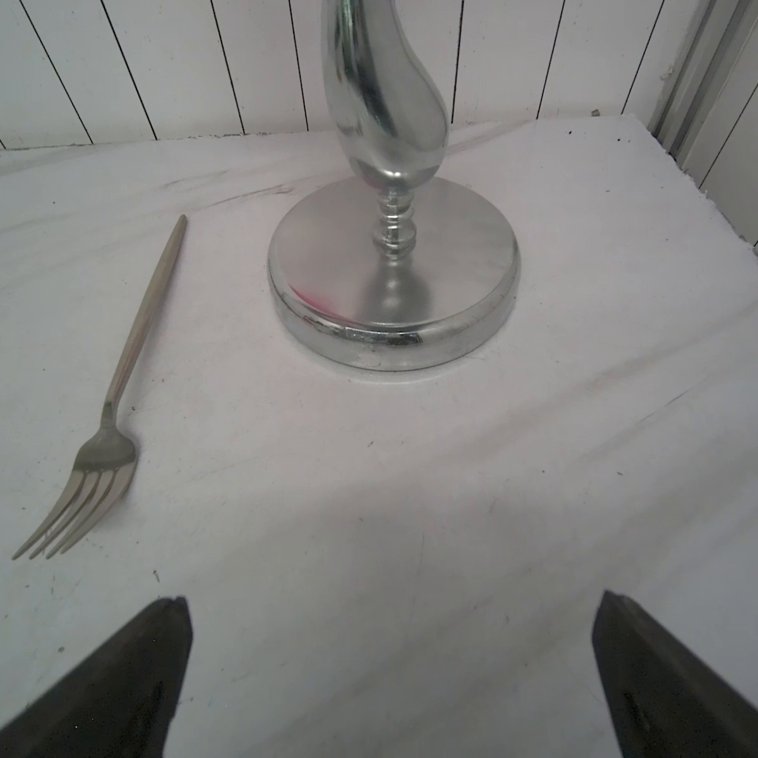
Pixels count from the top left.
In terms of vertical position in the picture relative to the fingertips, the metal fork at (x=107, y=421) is further up.
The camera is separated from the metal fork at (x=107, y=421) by 20.3 cm.
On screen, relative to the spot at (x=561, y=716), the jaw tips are higher.
